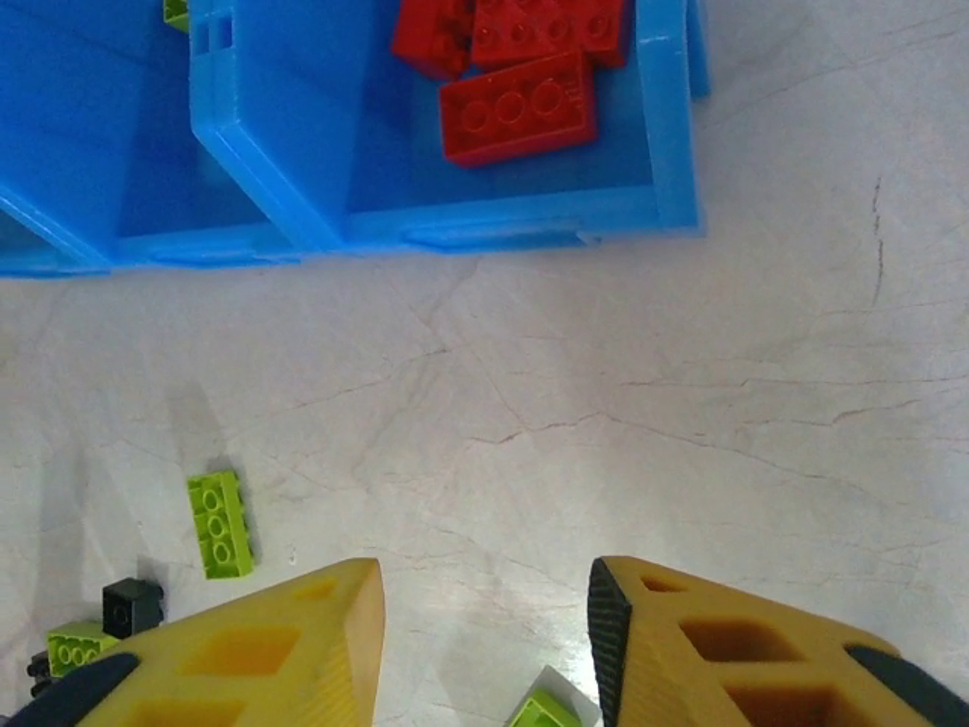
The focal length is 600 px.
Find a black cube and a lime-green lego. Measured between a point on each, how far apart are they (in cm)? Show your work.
Black cube: pixel (132, 602), depth ≈ 37.7 cm
Lime-green lego: pixel (220, 529), depth ≈ 36.4 cm
Difference across the image ≈ 8.1 cm
Depth difference = 37.7 - 36.4 = 1.3 cm
Distance = √(difference across the image² + depth difference²) = √(8.1² + 1.3²) = 8.2 cm
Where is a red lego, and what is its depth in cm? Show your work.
Pixel: (526, 109)
Edges: (442, 129), (594, 93)
Apparent span = √((594 - 442)² + (129 - 93)²) = 156 px
Actual span ≈ 6.6 cm
Distance from the camera = focal length · actual span / apparent span = 600 · 6.6 / 156 = 25.4 cm
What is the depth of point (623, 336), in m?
0.258
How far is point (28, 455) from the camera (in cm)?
45.9
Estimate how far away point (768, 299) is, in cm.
23.3
